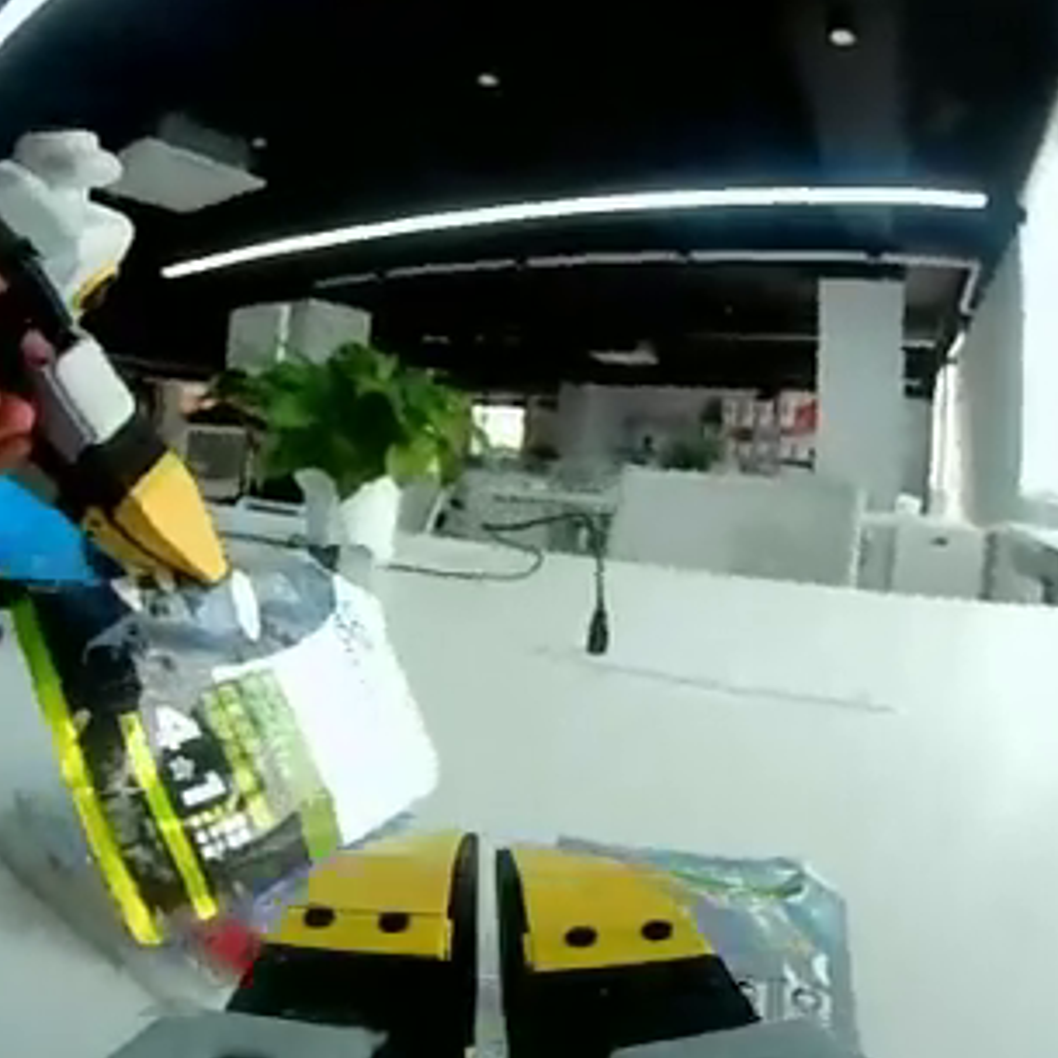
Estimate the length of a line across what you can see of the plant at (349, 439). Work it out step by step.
Physical span ≈ 19.1 cm
Edge pixels: (336, 353), (357, 487)
Span in the image = √((357 - 336)² + (487 - 353)²) = 136 px
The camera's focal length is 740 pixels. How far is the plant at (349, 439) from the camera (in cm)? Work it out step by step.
Distance = focal length · physical span / span in the image = 740 · 19.1 / 136 = 103.9 cm
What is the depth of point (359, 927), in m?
0.075
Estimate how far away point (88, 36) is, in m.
2.504
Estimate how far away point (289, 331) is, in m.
5.211
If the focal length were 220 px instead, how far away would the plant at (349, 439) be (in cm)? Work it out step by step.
Distance = focal length · physical span / span in the image = 220 · 19.1 / 136 = 30.9 cm
